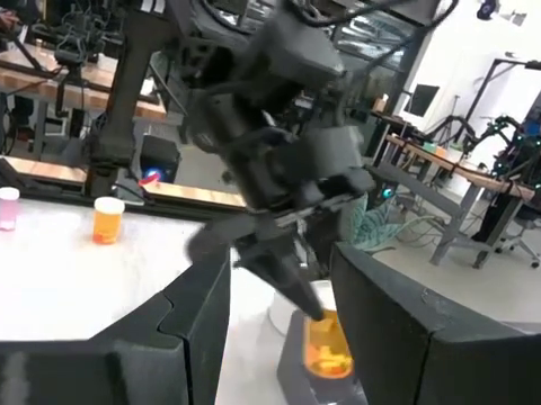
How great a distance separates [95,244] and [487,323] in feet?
1.965

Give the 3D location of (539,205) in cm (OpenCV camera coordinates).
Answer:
(271.9, 2.8, 383.0)

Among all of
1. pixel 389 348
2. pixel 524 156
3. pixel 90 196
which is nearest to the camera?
pixel 389 348

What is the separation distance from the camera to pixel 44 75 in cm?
143.4

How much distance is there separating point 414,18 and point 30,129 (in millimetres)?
5419

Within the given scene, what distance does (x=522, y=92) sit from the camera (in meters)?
4.106

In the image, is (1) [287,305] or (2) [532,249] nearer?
(1) [287,305]

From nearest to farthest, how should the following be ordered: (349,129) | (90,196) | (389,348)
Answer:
(389,348)
(349,129)
(90,196)

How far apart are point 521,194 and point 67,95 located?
3600 millimetres

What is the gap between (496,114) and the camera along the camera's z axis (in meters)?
4.259

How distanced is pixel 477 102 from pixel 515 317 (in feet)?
8.452

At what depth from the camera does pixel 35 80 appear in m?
1.400

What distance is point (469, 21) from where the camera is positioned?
5177 mm

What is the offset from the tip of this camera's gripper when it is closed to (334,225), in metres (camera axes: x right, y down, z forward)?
(0.049, 0.002, 0.210)

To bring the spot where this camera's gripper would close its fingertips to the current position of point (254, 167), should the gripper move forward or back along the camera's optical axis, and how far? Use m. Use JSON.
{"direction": "forward", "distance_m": 0.183}

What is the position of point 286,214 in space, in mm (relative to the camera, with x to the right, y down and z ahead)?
(12, 9, 284)

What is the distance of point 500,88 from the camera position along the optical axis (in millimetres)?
4209

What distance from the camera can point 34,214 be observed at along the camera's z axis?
59.0 cm

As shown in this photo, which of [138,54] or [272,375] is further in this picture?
[138,54]

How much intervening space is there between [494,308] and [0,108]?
334.8 centimetres

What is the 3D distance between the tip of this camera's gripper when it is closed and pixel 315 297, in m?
0.181

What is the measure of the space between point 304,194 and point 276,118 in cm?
7.1

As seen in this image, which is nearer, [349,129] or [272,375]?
[349,129]

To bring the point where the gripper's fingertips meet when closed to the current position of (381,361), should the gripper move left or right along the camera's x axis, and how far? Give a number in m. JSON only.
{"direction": "right", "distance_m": 0.018}

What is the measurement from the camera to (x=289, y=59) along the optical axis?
0.822 feet

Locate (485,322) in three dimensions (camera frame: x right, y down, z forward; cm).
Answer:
(3.7, 2.0, 6.4)

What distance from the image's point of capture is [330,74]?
0.263 meters
